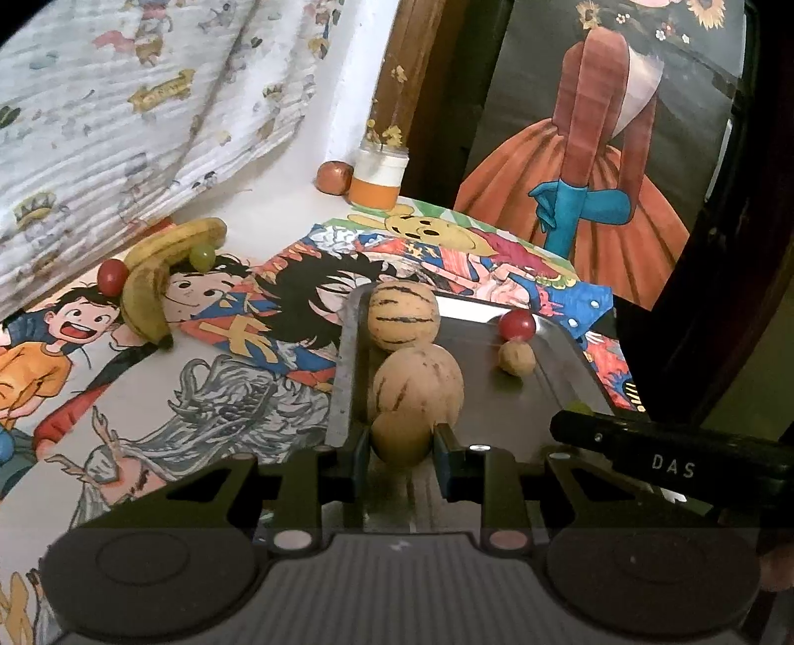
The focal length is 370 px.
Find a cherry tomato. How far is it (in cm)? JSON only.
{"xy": [517, 325], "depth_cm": 29.9}
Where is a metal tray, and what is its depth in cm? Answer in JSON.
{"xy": [556, 377], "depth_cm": 28.3}
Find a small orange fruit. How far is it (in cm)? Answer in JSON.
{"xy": [335, 177], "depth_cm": 56.1}
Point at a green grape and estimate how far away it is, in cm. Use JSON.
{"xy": [202, 258], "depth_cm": 28.4}
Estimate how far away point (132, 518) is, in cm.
5.5
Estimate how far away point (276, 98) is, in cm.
35.0
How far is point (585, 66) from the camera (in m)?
0.567
